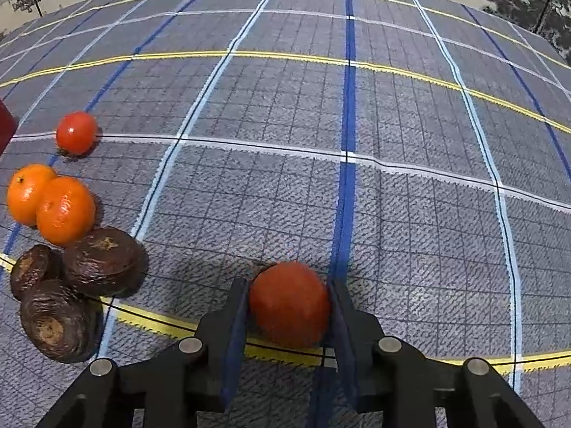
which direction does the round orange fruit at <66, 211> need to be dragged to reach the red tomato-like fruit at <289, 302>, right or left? right
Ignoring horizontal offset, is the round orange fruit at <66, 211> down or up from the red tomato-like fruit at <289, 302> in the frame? up
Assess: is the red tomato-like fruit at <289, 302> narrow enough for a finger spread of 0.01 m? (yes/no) No
